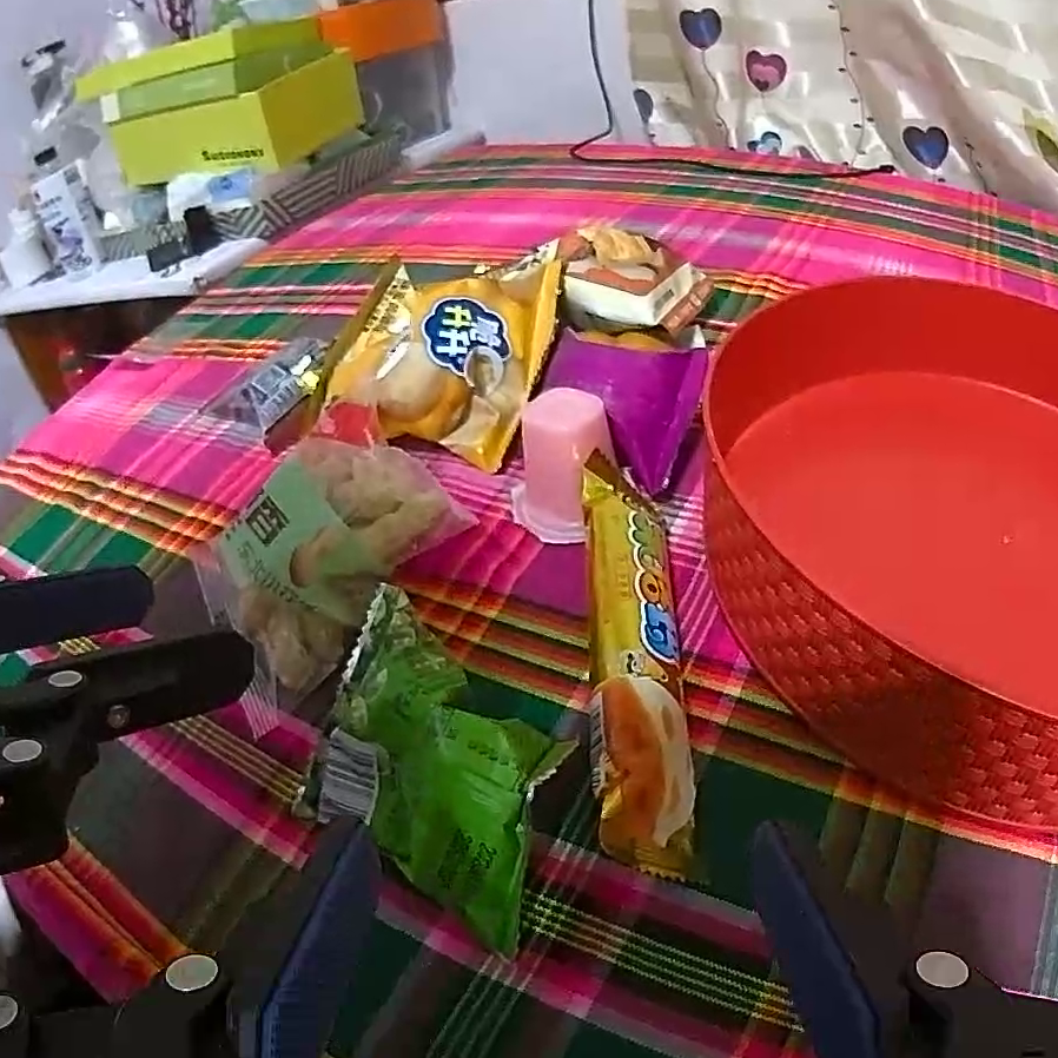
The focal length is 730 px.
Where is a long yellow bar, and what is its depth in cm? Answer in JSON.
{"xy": [639, 661], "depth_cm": 17.9}
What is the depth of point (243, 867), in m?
0.182
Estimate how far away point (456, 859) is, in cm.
15.5
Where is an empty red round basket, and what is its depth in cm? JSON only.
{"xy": [1012, 568], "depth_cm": 20.8}
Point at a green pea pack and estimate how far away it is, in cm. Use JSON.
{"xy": [444, 779], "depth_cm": 15.5}
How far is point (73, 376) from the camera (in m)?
0.947
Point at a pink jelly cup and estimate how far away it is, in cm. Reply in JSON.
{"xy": [556, 460], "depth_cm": 23.0}
